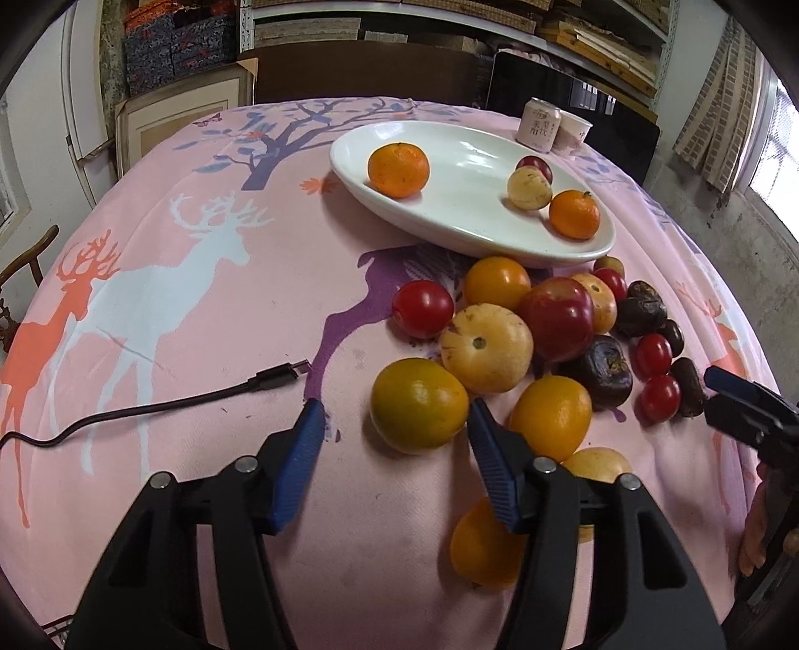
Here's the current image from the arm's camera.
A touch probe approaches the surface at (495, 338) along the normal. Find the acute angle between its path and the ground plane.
58°
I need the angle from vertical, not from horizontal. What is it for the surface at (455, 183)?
88°
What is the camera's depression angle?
51°
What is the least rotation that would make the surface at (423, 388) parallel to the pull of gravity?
83°
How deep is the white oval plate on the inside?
3.1 cm
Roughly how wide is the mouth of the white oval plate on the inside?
25.0 cm
